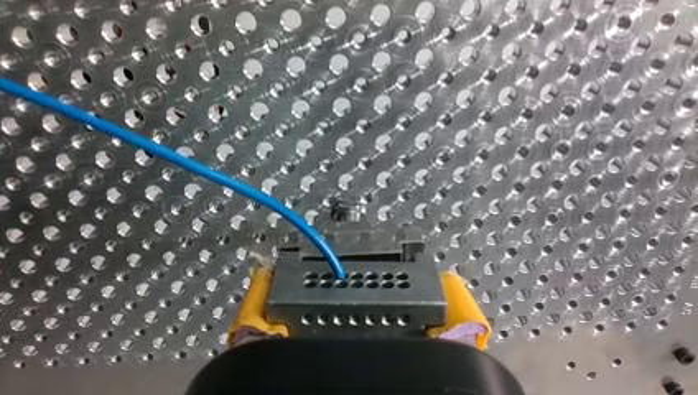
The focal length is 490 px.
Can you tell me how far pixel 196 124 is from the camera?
0.799 feet

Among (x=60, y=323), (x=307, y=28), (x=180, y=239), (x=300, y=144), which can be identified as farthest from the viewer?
(x=60, y=323)

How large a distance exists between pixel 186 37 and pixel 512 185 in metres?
0.18

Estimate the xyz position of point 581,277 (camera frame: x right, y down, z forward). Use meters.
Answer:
(0.135, 0.038, 0.290)

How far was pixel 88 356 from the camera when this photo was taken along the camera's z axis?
1.011 feet

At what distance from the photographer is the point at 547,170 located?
0.26m

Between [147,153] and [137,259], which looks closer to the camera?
[147,153]

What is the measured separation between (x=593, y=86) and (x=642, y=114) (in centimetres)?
3.0

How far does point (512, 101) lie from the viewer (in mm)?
243

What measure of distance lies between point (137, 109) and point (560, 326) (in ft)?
0.88

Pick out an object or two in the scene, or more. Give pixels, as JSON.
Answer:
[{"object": "grey multi-hole connector", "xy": [358, 292]}, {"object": "blue cable", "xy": [181, 162]}]

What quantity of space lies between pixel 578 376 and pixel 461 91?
20.9 centimetres

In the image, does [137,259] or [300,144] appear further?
[137,259]

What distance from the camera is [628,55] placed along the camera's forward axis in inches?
9.25

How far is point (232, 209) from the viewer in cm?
26.6

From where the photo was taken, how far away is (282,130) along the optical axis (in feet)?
0.81

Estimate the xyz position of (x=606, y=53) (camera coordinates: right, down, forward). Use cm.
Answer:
(12.0, -7.4, 23.4)

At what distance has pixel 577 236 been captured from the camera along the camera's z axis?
0.28 m
